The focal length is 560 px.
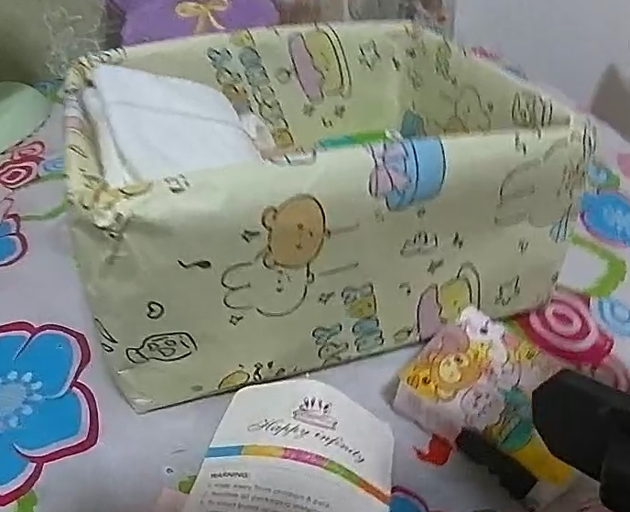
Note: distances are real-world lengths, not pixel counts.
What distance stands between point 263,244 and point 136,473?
0.097 meters

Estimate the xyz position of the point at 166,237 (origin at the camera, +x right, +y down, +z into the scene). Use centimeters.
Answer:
(-4.1, -0.5, 15.1)

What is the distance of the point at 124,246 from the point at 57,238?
0.588ft

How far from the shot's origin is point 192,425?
0.204m

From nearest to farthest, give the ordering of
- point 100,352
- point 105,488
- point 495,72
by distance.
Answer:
point 105,488
point 100,352
point 495,72

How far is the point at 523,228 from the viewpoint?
217mm

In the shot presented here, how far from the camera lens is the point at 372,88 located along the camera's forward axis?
0.323m

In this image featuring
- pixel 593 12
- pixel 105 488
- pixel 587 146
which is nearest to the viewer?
pixel 105 488

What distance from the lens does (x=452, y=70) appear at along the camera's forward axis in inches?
11.10

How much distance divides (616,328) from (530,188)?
4.30 inches

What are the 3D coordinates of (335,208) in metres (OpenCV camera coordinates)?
(0.006, -0.014, 0.168)

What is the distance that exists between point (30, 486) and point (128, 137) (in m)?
0.133

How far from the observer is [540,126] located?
229 millimetres

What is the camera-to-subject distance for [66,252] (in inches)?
11.41

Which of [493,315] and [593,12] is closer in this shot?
[493,315]

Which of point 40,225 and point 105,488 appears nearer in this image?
point 105,488

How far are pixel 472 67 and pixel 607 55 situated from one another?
68.5 centimetres

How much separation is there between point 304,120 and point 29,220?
17.7cm

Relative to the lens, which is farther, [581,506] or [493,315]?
[493,315]

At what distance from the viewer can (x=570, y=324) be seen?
259mm

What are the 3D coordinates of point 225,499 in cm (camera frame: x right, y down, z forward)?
(-2.6, 7.3, 15.7)

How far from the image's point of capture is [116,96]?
0.196 meters

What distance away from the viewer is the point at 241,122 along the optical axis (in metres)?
0.235
